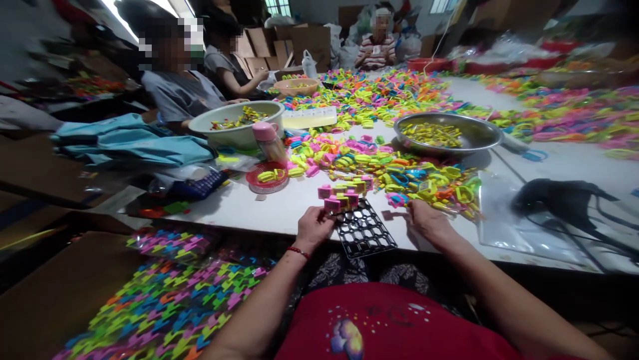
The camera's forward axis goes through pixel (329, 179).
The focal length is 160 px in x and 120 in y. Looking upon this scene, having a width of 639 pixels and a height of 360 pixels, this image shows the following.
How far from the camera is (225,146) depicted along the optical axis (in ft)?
1.845

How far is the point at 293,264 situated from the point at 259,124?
1.614ft

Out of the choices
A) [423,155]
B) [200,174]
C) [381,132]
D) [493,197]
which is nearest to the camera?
[200,174]

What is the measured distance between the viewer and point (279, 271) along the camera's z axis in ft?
0.986

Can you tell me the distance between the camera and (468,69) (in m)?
1.297

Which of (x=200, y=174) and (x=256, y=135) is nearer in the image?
(x=200, y=174)

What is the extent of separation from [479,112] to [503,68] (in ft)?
3.399

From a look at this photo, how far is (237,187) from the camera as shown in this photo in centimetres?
54.5

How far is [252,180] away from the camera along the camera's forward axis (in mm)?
555

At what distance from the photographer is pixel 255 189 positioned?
53.5 cm

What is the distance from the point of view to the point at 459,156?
55.3cm

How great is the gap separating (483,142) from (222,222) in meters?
0.973

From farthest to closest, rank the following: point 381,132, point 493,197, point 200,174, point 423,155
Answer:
point 381,132 → point 423,155 → point 493,197 → point 200,174

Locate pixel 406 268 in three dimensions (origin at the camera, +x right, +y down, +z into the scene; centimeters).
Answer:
(19.5, 29.9, 39.8)

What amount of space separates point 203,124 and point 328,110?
0.573 m

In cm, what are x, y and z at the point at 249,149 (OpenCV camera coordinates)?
(-30.5, -15.1, 60.1)

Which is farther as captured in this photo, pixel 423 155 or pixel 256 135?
pixel 423 155

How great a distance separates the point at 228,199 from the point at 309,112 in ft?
2.303

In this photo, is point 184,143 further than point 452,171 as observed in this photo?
No

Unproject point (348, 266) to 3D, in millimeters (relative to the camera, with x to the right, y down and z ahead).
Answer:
(50, 295, 402)

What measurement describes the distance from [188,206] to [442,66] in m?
2.323

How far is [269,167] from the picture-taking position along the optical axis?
0.605m

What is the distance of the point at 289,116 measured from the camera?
854 mm
